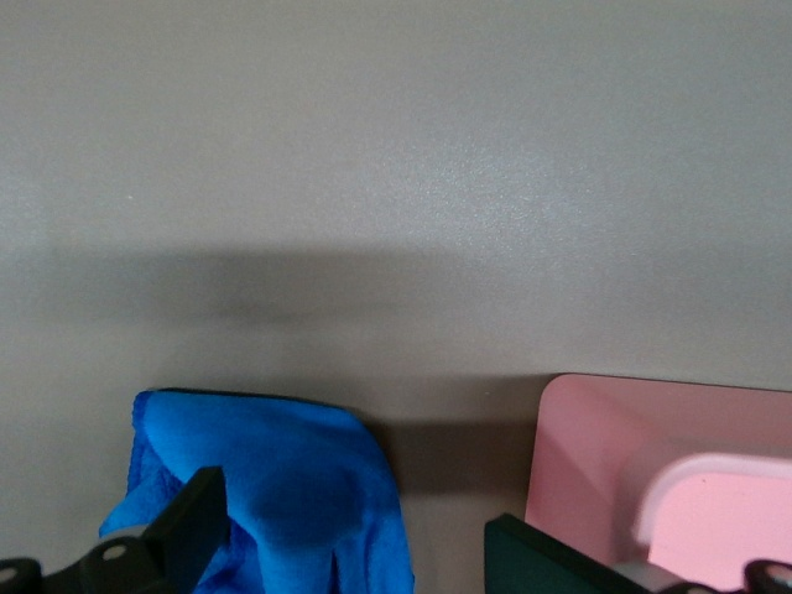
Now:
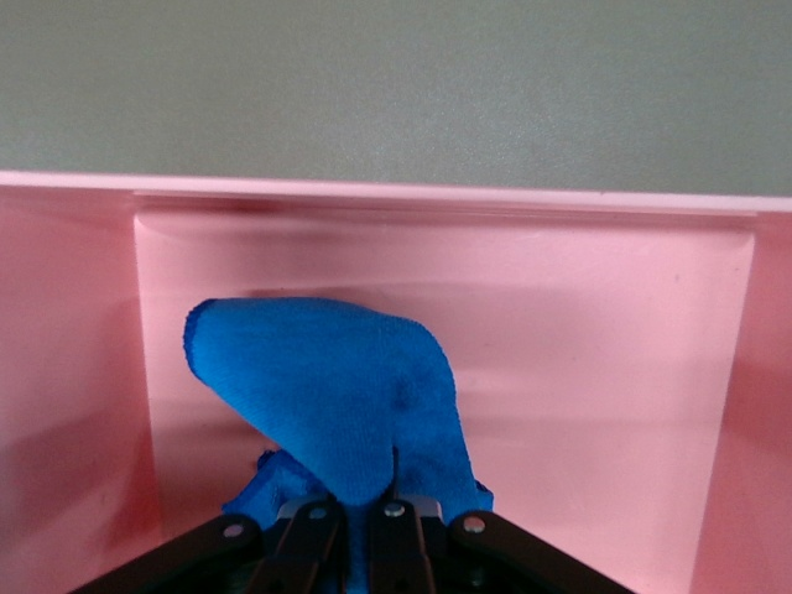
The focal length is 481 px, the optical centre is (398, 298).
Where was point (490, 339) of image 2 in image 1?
out of view
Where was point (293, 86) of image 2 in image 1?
[745, 262]
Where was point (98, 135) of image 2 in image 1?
[517, 299]
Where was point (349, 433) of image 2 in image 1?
moved
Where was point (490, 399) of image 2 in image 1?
out of view
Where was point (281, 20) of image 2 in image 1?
[744, 194]
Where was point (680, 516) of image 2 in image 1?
out of view
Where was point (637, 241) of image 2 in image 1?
out of view
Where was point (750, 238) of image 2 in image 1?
out of view
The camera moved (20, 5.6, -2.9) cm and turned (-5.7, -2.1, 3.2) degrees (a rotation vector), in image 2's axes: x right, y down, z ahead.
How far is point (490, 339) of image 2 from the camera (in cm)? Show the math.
Match in image 1: out of view, so can't triangulate
Estimated depth ≈ 24.2 cm
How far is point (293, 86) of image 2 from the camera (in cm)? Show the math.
Match in image 1: (745, 262)
Lens distortion: small
Without the rotation = (745, 262) rotated by (5.7, 2.1, -3.2) degrees = (774, 191)
Disparity in x = 774 − 293 = 481 px
Pixels from centre = 774 − 398 = 376 px
Depth = (focal length × move right − pixels from centre × move ahead) / disparity = (481 × 20 − 376 × (-2.9)) / 481 = (9620 − (-1090.4)) / 481 = 10710.4 / 481 = 22.3 cm
